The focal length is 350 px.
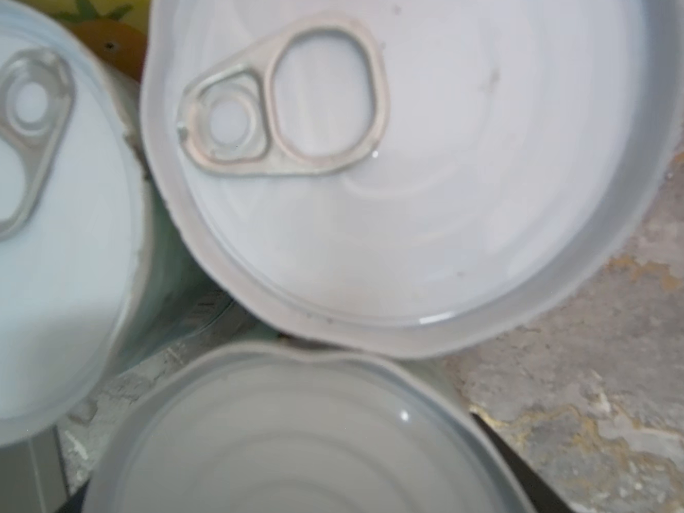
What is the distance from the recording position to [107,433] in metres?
0.123

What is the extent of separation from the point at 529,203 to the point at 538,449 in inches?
3.75

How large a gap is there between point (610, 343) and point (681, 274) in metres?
0.026

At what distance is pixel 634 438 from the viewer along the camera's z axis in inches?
4.51

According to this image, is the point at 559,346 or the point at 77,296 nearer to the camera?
the point at 77,296

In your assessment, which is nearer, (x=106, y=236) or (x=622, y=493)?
(x=106, y=236)

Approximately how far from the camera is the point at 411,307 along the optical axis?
5.5 centimetres

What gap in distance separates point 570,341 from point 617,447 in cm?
3.2

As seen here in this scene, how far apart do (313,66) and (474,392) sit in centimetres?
10.3

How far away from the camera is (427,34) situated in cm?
5.0

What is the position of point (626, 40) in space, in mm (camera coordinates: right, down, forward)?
(37, -27, 49)

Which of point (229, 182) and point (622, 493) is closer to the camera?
point (229, 182)

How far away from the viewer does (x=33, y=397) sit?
0.190 feet

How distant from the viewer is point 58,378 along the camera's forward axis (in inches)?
2.26

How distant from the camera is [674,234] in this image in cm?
10.9

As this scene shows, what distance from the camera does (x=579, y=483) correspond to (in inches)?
4.59

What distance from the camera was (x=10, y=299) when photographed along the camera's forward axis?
0.057m

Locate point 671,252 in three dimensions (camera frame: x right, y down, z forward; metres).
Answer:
(0.093, -0.002, 0.110)

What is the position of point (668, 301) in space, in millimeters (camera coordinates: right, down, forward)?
(93, 11, 111)

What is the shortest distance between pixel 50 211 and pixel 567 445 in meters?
0.146

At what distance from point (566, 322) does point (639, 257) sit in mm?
26
